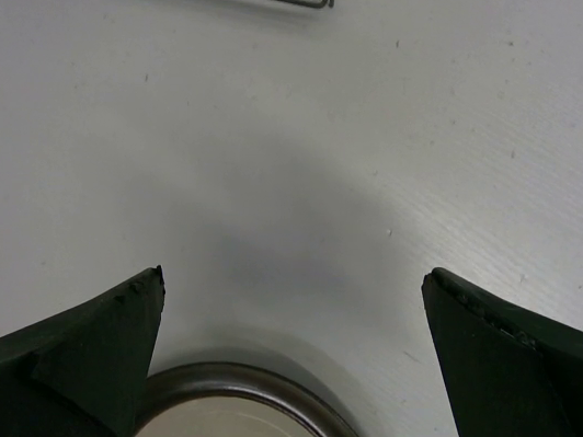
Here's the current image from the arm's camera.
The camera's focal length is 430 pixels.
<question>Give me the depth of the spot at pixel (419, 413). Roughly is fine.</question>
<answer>Around 28 centimetres.</answer>
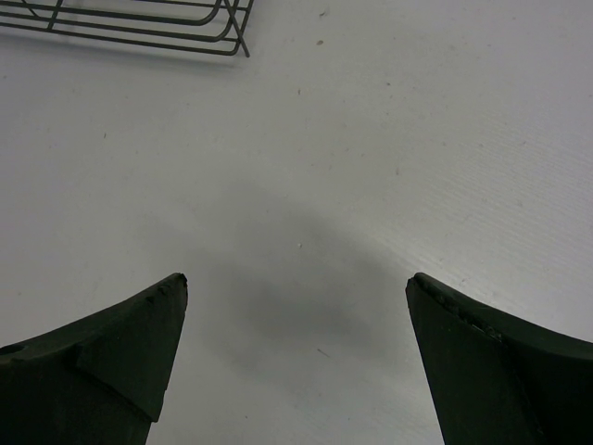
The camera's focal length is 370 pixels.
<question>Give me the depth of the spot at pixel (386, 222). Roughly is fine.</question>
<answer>Around 27 centimetres.</answer>
